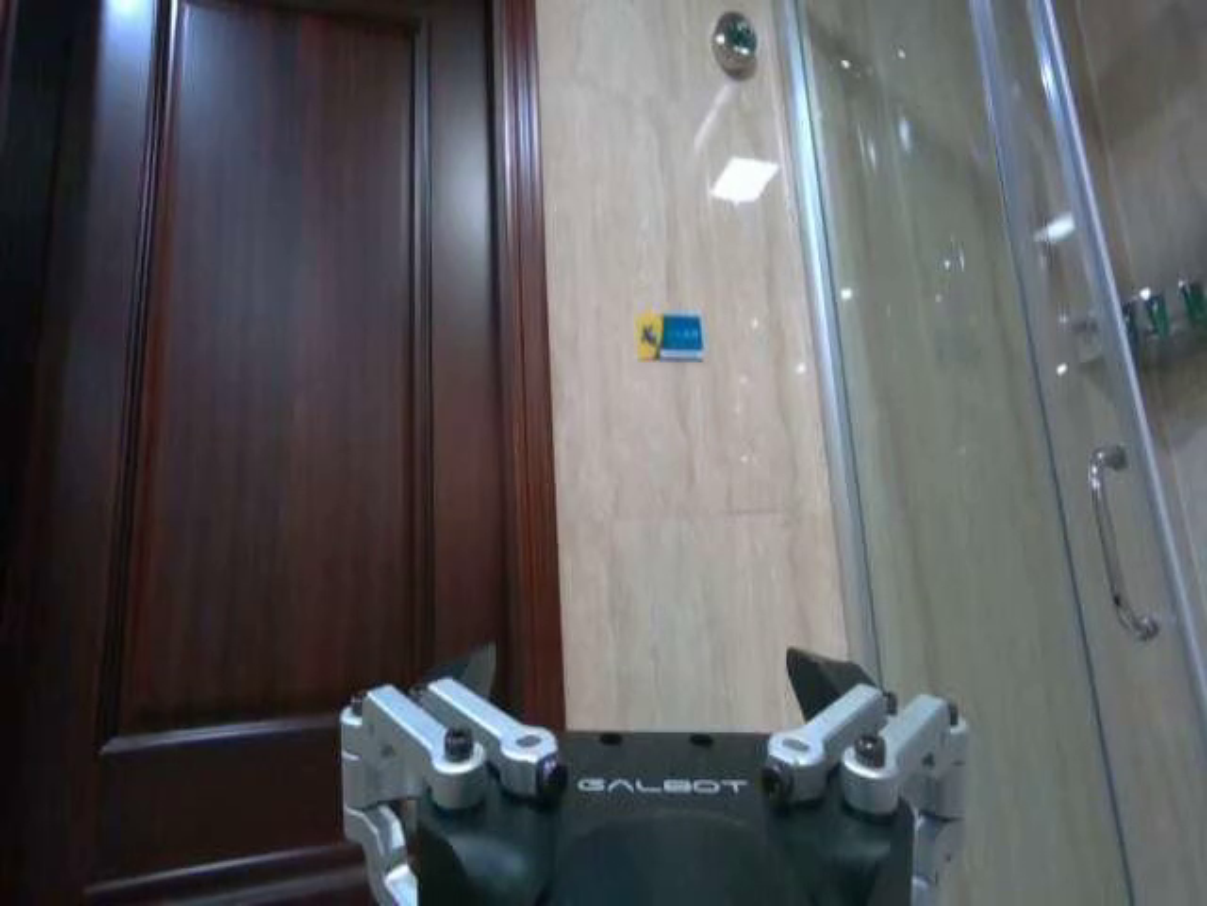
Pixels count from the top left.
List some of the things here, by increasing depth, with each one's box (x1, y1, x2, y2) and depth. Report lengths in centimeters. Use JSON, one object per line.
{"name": "glass shower door", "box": [973, 0, 1207, 904], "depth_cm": 65.5}
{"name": "glass shower door", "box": [794, 0, 1128, 906], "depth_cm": 85.3}
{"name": "dark brown wooden door", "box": [15, 0, 515, 900], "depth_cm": 96.3}
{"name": "blue and yellow sign", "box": [636, 311, 703, 361], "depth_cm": 107.4}
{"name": "round chrome wall fixture", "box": [711, 11, 758, 79], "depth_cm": 121.9}

